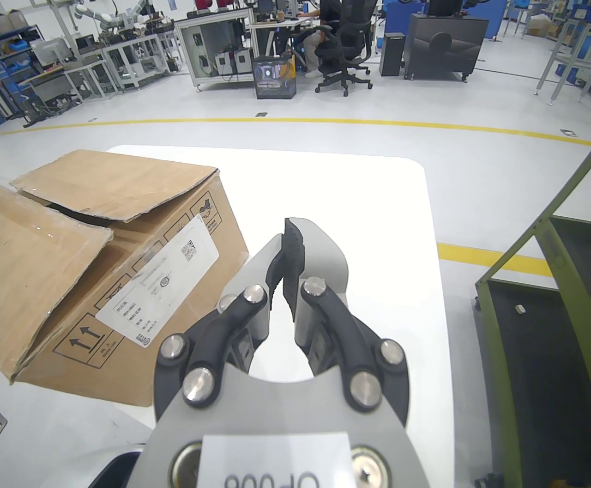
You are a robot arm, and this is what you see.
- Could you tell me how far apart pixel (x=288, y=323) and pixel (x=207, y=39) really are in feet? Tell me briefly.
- I'd say 12.6 ft.
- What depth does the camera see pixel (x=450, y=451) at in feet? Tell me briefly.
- I'd estimate 0.6 ft.
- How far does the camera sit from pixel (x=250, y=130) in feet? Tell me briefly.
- It's 6.9 ft away.
